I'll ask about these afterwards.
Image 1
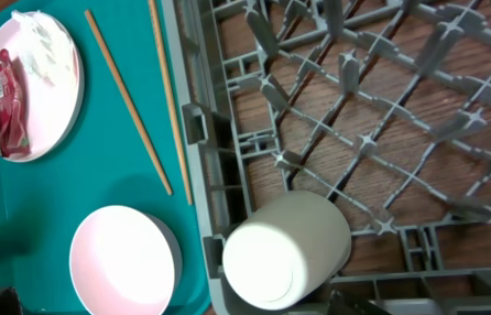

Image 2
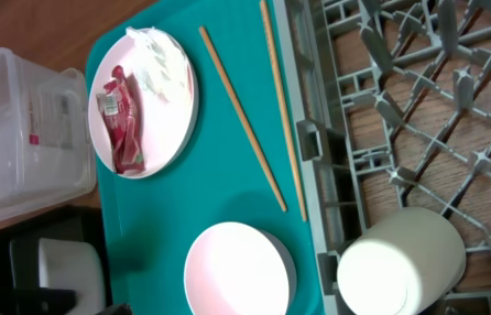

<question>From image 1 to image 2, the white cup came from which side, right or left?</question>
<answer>left</answer>
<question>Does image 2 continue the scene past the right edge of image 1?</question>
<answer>no</answer>
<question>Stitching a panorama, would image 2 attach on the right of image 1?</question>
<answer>no</answer>
